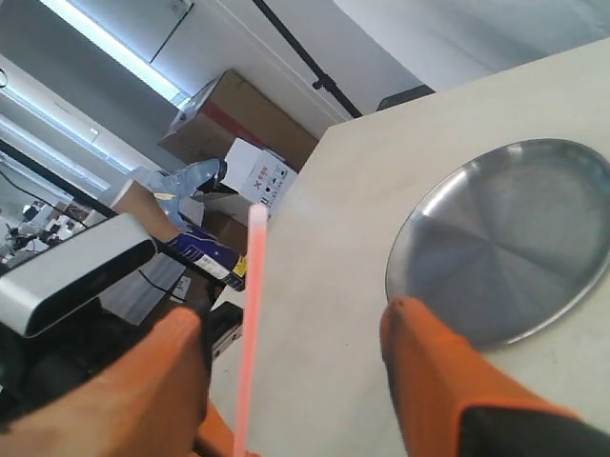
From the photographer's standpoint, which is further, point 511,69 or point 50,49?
point 50,49

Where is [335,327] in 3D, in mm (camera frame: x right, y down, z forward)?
(42, 163, 631)

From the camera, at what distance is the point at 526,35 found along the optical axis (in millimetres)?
822

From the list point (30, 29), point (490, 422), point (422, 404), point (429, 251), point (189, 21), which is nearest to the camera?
point (490, 422)

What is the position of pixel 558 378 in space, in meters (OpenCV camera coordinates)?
(0.198, 0.134, 0.370)

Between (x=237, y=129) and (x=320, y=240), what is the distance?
1736 millimetres

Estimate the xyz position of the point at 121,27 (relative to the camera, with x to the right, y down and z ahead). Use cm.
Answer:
(-110.7, -109.5, 288.2)

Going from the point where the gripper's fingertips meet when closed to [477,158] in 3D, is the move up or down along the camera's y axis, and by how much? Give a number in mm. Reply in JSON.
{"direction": "up", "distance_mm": 94}

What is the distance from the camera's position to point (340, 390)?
1.774 feet

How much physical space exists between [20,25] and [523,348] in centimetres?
355.0

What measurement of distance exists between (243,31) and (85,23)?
4.293 ft

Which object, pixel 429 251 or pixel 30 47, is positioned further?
pixel 30 47

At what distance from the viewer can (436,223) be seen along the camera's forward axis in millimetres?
595

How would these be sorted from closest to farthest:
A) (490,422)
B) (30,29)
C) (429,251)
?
(490,422), (429,251), (30,29)

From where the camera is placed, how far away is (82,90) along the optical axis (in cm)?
321.0

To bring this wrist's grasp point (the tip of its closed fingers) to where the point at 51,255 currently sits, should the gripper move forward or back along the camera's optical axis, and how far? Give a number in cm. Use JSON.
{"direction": "forward", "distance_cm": 11.2}

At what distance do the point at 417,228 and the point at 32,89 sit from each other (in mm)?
3470

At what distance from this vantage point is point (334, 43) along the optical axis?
6.445ft

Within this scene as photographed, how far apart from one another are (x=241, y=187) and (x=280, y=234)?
39.61 inches

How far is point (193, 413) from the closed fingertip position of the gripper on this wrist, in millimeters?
32

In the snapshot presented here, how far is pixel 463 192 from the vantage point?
596 millimetres

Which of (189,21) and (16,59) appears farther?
(16,59)

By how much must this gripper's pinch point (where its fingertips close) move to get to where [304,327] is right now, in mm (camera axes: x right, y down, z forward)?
(2, 144, 569)

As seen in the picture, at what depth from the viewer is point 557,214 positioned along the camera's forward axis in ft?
1.541

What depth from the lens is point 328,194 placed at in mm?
937

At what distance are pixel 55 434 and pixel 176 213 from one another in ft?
2.480

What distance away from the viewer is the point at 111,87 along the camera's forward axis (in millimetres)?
3182
